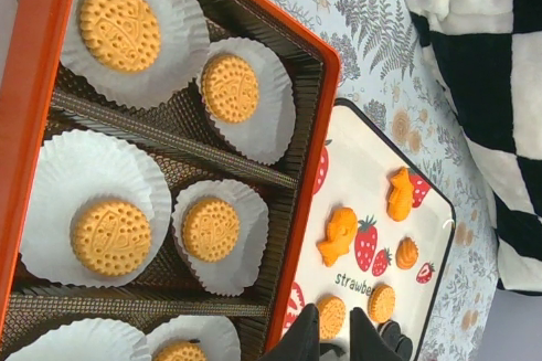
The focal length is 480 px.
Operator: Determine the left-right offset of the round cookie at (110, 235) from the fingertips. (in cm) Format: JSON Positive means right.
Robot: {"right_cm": -14.1}
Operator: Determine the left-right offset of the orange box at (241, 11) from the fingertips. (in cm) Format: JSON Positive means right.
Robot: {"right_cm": -6.7}
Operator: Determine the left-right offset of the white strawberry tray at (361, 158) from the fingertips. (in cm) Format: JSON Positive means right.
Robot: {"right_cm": 2.2}
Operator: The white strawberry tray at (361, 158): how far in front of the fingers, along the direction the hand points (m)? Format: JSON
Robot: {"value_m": 0.327}
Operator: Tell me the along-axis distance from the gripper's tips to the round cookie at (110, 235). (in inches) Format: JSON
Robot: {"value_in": 4.4}
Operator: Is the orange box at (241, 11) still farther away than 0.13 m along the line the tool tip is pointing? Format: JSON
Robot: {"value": true}
